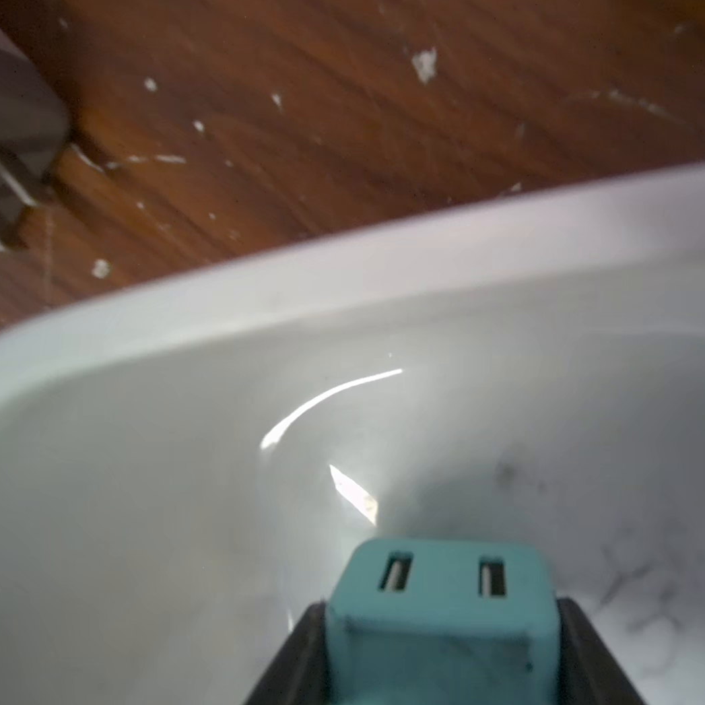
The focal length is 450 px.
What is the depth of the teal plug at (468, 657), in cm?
7.0
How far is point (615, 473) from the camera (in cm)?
10.0
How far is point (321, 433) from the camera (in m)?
0.109
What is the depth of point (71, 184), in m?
0.108
